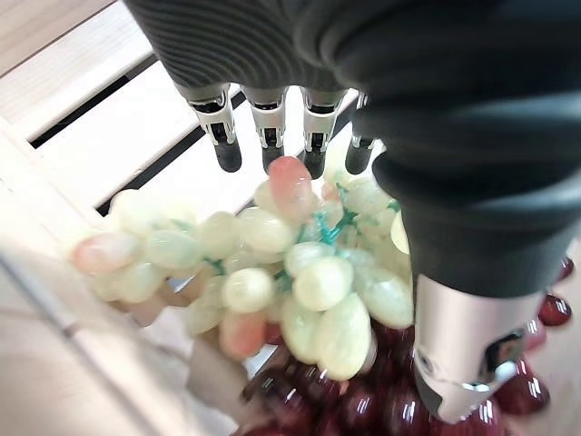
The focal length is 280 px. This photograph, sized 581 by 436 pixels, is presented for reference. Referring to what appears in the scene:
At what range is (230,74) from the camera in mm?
83

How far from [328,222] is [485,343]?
0.092 m

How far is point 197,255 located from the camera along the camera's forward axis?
0.481 ft

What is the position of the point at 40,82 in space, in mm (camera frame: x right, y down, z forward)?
(-204, -122, 222)

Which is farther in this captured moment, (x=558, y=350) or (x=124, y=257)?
(x=558, y=350)

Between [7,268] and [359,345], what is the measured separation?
13.5 cm

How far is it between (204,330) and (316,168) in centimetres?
10.6

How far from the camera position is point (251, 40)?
6.9 centimetres

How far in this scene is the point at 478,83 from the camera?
0.146ft

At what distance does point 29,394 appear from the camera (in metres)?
0.076

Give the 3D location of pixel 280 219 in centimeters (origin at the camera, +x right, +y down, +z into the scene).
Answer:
(-0.9, -0.8, 14.2)

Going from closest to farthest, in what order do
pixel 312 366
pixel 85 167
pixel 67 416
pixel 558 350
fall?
1. pixel 67 416
2. pixel 312 366
3. pixel 558 350
4. pixel 85 167

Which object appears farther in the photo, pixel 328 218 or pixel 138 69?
pixel 138 69

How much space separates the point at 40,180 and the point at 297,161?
156 millimetres

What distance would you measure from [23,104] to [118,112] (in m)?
0.066

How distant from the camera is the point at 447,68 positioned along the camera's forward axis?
0.149 ft

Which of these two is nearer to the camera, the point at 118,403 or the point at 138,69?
the point at 118,403

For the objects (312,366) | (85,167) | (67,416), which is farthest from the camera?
(85,167)

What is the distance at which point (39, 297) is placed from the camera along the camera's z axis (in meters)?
0.102

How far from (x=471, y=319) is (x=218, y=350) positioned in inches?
5.00

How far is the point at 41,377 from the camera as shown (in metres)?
0.082

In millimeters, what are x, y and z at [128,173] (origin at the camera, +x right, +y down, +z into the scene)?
(-129, -47, 217)

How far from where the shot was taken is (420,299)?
0.076 meters
